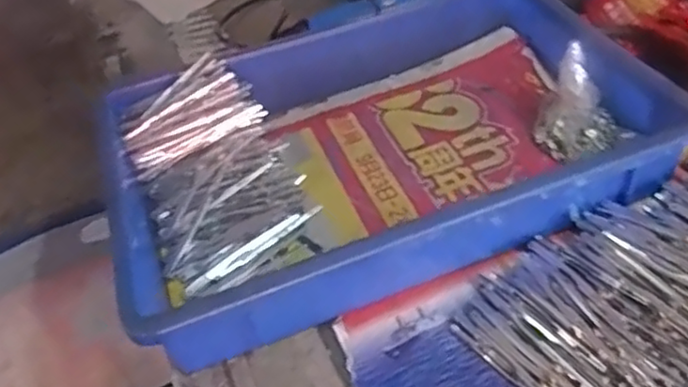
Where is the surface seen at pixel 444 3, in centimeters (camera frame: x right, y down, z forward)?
(10.1, -19.3, 64.6)

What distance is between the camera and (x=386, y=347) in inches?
17.63

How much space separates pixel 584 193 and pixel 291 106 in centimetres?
30.4

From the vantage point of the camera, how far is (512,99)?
2.063ft

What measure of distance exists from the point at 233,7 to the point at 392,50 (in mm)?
271

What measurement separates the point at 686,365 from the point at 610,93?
0.250 m

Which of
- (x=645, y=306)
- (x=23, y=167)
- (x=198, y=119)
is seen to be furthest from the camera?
(x=23, y=167)

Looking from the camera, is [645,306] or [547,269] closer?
[645,306]

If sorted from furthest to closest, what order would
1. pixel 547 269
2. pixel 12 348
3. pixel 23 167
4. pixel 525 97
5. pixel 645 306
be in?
pixel 23 167, pixel 12 348, pixel 525 97, pixel 547 269, pixel 645 306

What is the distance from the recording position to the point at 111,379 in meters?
0.664

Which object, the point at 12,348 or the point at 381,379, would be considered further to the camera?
the point at 12,348

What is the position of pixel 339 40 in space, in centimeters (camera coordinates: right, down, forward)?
(-0.4, -15.0, 63.2)

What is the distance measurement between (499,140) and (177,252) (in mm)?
294

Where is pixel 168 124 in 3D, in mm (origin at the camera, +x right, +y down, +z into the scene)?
(-149, -59, 555)

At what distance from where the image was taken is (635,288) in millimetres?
414

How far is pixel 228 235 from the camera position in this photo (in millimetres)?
514

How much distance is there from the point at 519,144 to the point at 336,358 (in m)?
0.258

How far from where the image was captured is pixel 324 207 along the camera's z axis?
540 millimetres

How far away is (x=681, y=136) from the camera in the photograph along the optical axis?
1.482 ft

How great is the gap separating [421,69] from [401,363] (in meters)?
0.334

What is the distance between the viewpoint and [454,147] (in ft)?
1.908

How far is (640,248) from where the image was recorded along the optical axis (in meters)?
0.434
